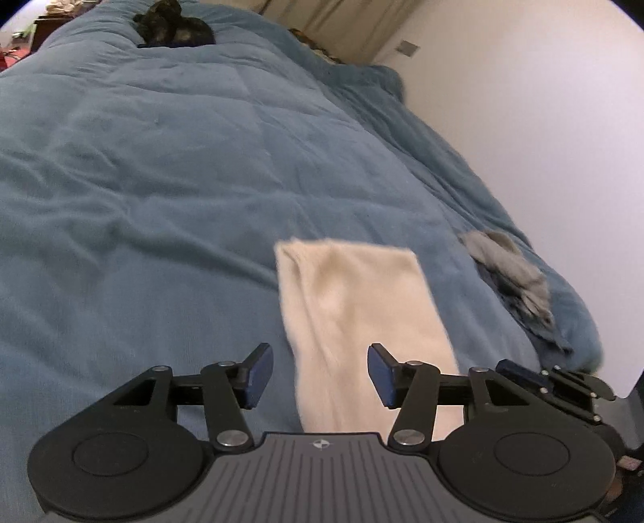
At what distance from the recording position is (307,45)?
1.301 m

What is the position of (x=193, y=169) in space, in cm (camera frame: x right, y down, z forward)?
(-14.2, -12.3, 29.5)

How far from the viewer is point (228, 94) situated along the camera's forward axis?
462mm

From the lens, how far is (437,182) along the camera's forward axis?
0.920 metres

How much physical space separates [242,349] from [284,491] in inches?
6.48

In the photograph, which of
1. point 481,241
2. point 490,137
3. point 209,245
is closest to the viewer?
point 209,245

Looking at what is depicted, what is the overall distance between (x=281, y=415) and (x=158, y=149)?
0.309 meters

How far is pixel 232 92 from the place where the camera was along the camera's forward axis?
1.567ft

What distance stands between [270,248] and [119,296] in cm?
13.9

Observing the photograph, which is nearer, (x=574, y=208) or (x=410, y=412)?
(x=410, y=412)

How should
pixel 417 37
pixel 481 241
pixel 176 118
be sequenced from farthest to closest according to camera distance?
pixel 417 37 > pixel 481 241 > pixel 176 118

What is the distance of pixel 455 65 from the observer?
1.082 meters

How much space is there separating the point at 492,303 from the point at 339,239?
24.7cm

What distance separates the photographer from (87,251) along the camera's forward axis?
18.3 cm

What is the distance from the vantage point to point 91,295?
17.1 cm

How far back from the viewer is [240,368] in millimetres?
101

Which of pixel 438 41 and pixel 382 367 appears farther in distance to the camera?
pixel 438 41

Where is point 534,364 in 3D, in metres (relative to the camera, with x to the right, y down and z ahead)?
(0.356, 0.140, 0.392)

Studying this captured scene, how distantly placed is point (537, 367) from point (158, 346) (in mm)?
536

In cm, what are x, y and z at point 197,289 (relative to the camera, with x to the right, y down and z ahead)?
(-9.4, 0.7, 21.4)

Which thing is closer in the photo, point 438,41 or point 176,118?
point 176,118

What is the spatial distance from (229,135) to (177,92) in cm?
19.2

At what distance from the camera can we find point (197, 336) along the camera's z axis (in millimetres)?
192
